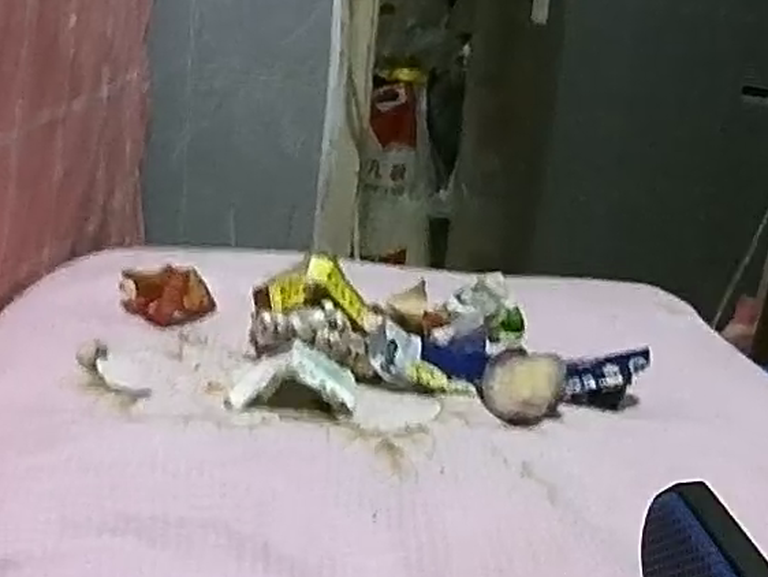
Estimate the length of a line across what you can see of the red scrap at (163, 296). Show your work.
True span ≈ 5.3 cm
Endpoints: (122, 302), (210, 291)
Span in the image = √((210 - 122)² + (302 - 291)²) = 89 px
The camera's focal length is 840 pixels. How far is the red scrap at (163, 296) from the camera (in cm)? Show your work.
Distance from the camera = focal length × true span / span in the image = 840 × 5.3 / 89 = 50.0 cm
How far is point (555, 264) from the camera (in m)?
1.383
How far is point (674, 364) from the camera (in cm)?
45.4
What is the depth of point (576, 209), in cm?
134.9
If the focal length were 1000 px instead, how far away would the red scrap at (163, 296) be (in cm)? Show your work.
Distance from the camera = focal length × true span / span in the image = 1000 × 5.3 / 89 = 59.6 cm
